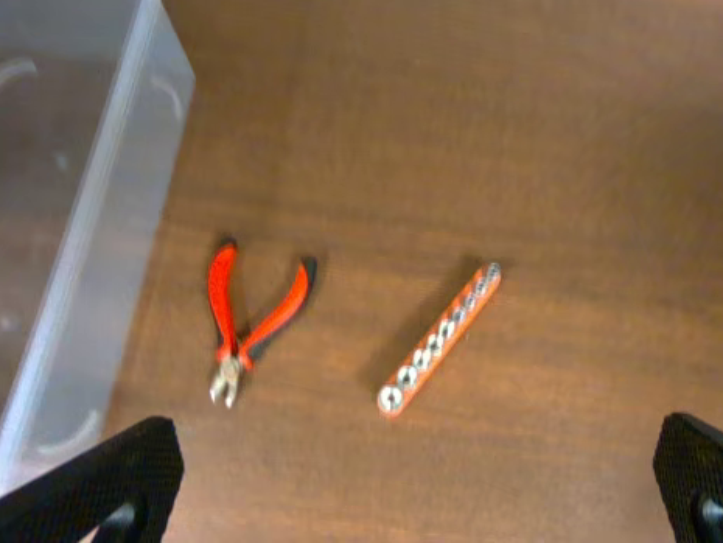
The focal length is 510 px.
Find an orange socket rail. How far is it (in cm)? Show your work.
Location: (436, 346)
Edge pixels: (381, 413), (499, 267)
Apparent span = √((499 - 381)² + (413 - 267)²) = 188 px
True span ≈ 12.4 cm
Depth = focal length · true span / apparent span = 510 · 12.4 / 188 = 33.6 cm
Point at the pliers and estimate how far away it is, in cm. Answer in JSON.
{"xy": [238, 353], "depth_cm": 32.7}
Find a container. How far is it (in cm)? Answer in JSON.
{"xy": [58, 78], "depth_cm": 38.4}
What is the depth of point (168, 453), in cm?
9.2
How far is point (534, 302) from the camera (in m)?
0.354
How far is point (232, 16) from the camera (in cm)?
40.8
